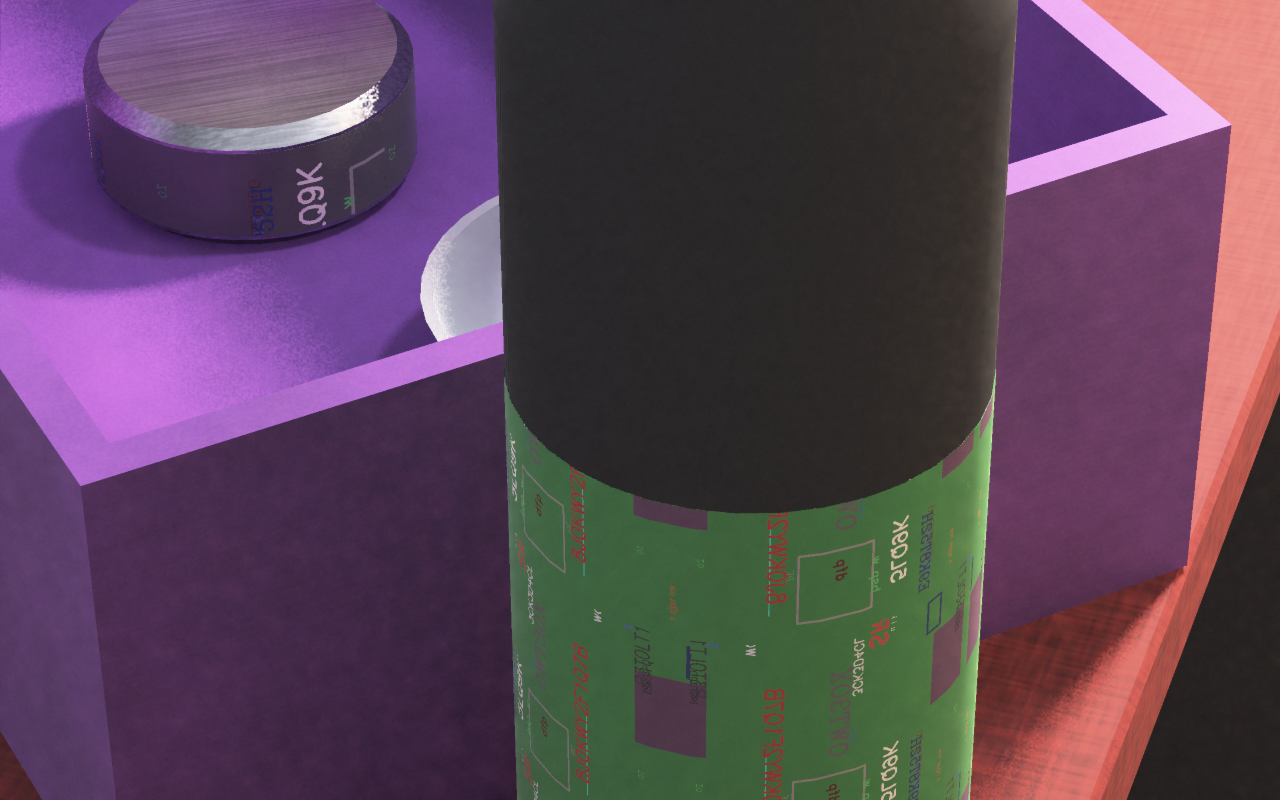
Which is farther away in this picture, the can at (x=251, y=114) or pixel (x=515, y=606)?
The can at (x=251, y=114).

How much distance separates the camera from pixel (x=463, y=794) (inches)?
32.8 inches.

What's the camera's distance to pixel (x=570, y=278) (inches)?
26.0 inches.

